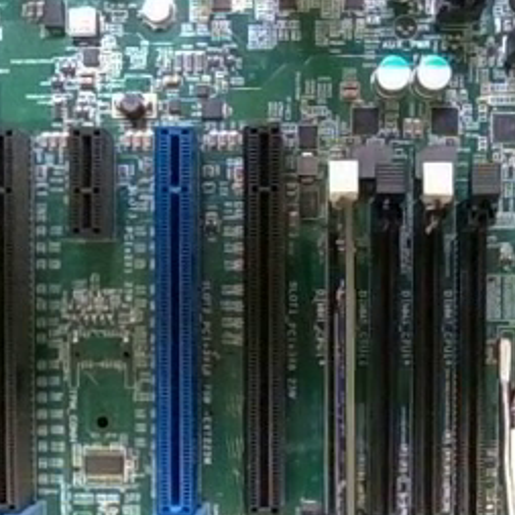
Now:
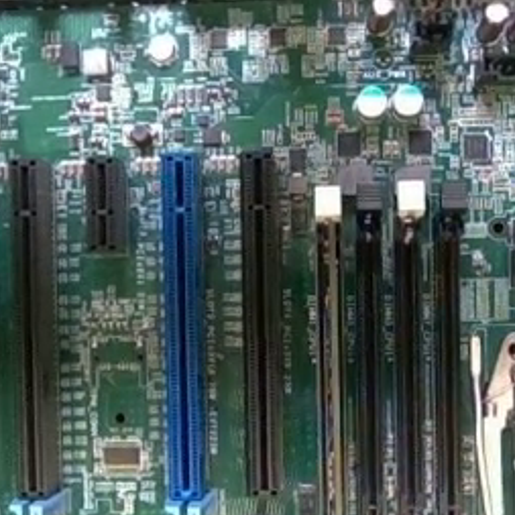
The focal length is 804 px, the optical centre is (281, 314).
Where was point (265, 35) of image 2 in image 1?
out of view
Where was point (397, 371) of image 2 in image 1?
[415, 376]
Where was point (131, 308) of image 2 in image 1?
[117, 299]
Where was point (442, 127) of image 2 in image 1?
[470, 104]
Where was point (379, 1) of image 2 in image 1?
out of view
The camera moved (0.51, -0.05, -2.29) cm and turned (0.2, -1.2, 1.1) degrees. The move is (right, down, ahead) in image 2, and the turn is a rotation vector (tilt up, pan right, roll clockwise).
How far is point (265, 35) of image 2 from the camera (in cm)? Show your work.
Match in image 1: out of view, so can't triangulate
Depth ≈ 21.4 cm
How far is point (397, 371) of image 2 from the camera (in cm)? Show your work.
Match in image 1: (415, 376)
Lens distortion: small
Without the rotation = (415, 376) rotated by (-0.2, 1.2, -1.1) degrees = (434, 376)
Shift in x = 434 − 397 = 37 px
Pixels from centre = 434 − 281 = 153 px
Depth = (focal length × move right − pixels from centre × move ahead) / shift = (804 × 0.51 − 153 × (-2.29)) / 37 = (410.04 − (-350.37)) / 37 = 760.41 / 37 = 20.6 cm
